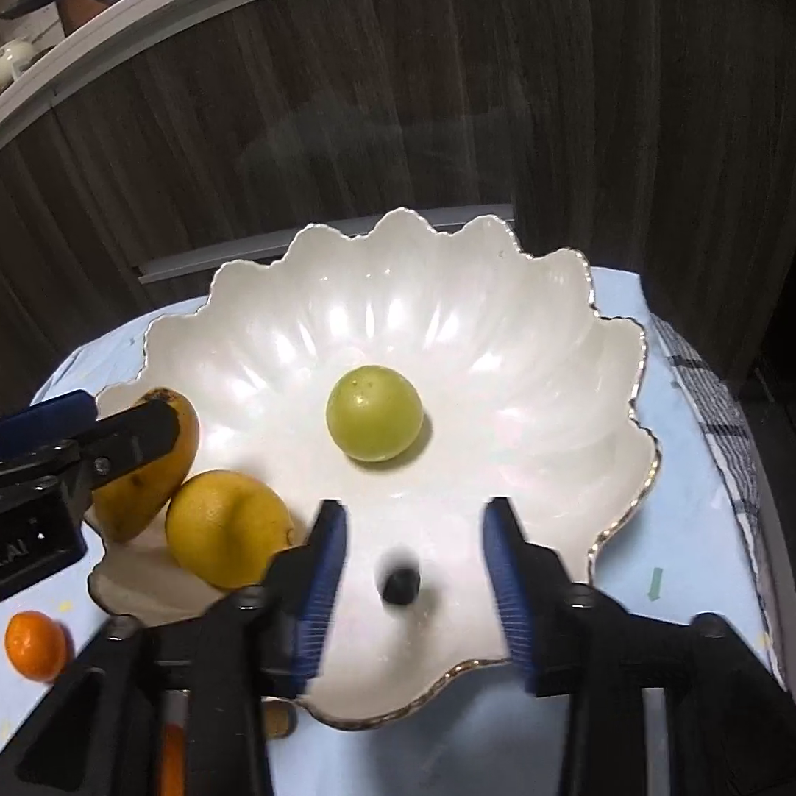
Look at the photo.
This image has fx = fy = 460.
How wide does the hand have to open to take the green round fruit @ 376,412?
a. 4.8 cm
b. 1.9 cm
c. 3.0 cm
a
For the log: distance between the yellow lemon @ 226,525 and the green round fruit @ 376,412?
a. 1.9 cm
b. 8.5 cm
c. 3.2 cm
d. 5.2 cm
b
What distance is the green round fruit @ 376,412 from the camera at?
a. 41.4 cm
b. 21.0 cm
b
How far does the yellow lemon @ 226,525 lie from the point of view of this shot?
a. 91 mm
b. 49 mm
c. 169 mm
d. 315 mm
c
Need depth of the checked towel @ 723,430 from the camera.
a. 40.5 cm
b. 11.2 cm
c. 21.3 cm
c
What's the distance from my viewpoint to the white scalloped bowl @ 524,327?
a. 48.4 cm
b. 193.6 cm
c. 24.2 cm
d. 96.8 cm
c
